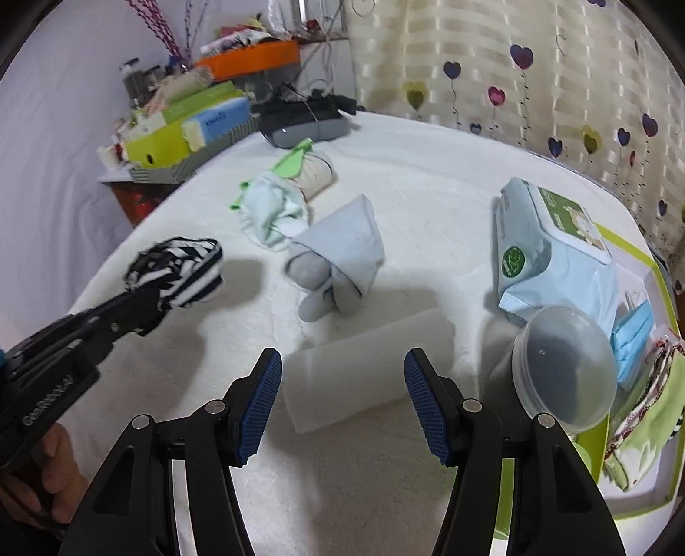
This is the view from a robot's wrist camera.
Q1. distance camera the spot at pixel (417, 481)
A1. Roughly 4.3 in.

Q2. So how far away from us is the spot at pixel (436, 337) in this picture?
A2. Roughly 6.5 in.

Q3. How much distance separates the camera from the spot at pixel (454, 471)?
A3. Roughly 4.3 in.

Q4. Who's closer to the camera, the spot at pixel (431, 297) or the spot at pixel (324, 448)?
A4. The spot at pixel (324, 448).

Q5. What's the depth to the spot at pixel (119, 207)?
A5. Roughly 30.1 in.

Q6. From this vantage point, how far off is the spot at pixel (465, 182)?
A6. Roughly 11.4 in.

Q7. How much distance lies between the spot at pixel (119, 207) and the spot at pixel (324, 448), point to point?
A7. Roughly 45.4 in.

